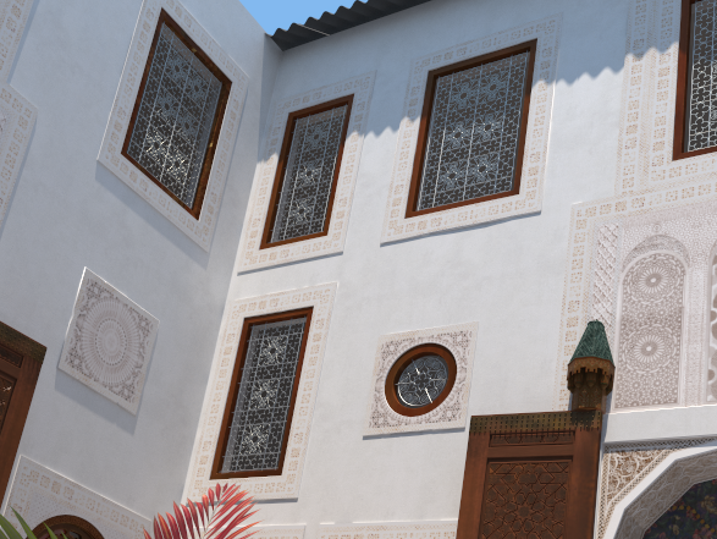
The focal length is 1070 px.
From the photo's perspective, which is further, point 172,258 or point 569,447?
point 172,258

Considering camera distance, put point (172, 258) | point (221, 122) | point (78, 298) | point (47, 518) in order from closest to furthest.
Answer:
1. point (47, 518)
2. point (78, 298)
3. point (172, 258)
4. point (221, 122)

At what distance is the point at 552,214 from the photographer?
17.2 feet

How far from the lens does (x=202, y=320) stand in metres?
5.94

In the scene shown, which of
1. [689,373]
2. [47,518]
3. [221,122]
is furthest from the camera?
[221,122]

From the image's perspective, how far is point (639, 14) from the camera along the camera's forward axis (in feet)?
18.4

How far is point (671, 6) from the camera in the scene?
5509 millimetres

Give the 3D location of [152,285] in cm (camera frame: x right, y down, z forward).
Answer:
(-108, 8, 564)

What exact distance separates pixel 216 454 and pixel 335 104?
7.31ft

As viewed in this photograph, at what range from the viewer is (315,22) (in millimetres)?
6845

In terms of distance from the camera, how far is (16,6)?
204 inches

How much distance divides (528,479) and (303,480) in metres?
1.24

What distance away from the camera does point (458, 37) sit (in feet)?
20.5

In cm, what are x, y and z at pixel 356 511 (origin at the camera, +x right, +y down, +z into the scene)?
(-1, 113, 492)

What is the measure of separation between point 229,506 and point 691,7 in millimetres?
3324

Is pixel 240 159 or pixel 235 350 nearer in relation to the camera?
pixel 235 350

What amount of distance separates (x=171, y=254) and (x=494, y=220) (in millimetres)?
1731

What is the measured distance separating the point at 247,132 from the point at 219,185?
488 millimetres

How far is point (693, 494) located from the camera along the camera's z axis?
4409 millimetres

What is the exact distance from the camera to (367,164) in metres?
6.11

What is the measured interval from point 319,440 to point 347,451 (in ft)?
0.64

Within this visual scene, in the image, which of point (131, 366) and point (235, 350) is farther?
point (235, 350)

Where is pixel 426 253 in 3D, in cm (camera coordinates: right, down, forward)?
(35, -7, 553)
